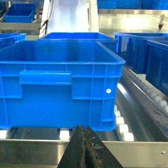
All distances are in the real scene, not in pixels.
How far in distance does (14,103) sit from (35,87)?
6.4 cm

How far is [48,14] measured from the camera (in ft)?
4.649

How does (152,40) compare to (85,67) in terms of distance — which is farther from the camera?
(152,40)

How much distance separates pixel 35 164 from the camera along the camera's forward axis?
1.164ft

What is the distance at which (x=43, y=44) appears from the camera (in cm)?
74.7

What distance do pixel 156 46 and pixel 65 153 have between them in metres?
0.702

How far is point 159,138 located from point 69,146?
1.333 feet

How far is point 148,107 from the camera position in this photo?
0.518m

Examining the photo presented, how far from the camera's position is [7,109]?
0.379 m

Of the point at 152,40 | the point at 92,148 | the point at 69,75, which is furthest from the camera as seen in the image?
the point at 152,40

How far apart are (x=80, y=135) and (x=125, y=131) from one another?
0.379 m

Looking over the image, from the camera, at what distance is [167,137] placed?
0.399m

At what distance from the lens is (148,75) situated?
79.3 cm

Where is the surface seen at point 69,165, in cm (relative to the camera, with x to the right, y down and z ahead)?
(-0.6, 3.2, 6.6)

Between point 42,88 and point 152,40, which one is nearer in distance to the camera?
point 42,88

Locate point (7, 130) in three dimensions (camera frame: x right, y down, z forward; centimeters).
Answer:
(-18.3, 11.2, 39.5)

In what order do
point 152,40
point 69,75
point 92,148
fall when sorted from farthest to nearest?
point 152,40 → point 69,75 → point 92,148

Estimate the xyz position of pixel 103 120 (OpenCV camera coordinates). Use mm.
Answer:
(44, 83, 397)

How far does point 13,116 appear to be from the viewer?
1.270 feet

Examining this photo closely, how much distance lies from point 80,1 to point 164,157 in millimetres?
1284

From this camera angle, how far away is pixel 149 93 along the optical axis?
70.5cm

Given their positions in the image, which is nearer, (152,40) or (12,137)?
(12,137)

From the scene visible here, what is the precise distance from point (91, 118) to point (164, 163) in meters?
0.181
